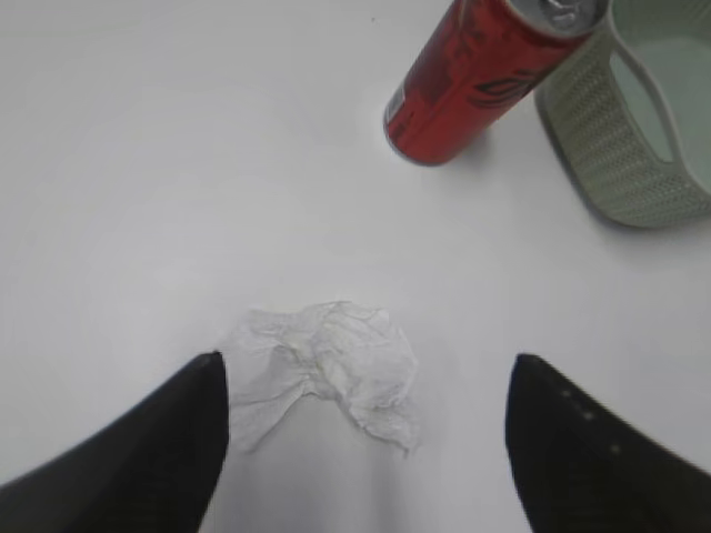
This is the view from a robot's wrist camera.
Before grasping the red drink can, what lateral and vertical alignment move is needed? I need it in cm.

right by 5.3cm / up by 7.1cm

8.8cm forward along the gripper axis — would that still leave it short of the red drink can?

yes

